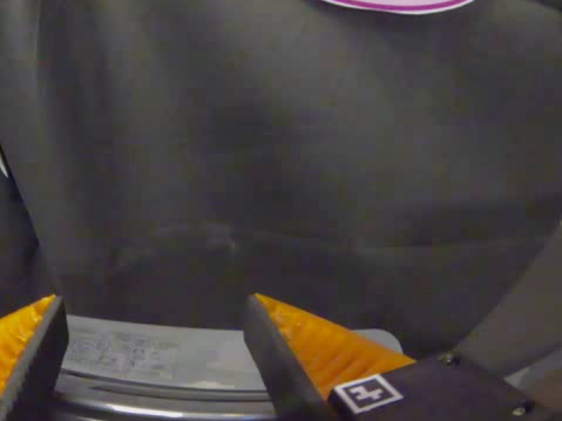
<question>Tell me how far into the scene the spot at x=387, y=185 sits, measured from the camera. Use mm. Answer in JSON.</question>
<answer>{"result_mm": 333}</answer>
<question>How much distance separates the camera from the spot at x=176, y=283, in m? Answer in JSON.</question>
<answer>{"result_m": 0.356}</answer>
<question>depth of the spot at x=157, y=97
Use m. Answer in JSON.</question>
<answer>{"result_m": 0.261}</answer>
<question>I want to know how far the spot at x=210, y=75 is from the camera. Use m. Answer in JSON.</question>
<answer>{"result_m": 0.255}</answer>
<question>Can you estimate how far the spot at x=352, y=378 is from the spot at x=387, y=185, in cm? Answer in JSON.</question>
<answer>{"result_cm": 25.8}</answer>
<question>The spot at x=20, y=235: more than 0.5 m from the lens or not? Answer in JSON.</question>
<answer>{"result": false}</answer>
